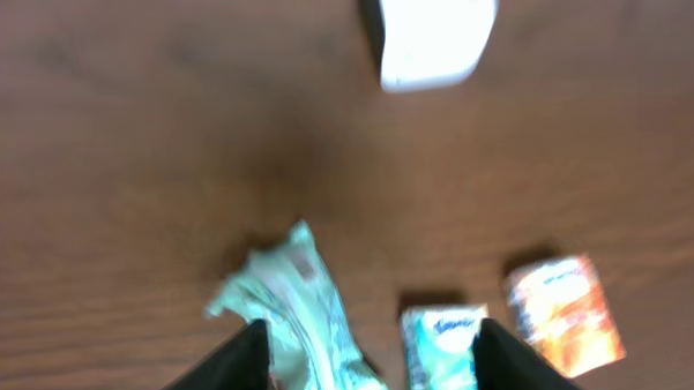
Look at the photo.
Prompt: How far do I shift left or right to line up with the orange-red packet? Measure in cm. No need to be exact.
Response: 13 cm to the right

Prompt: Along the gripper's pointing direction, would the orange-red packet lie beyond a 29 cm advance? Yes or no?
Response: no

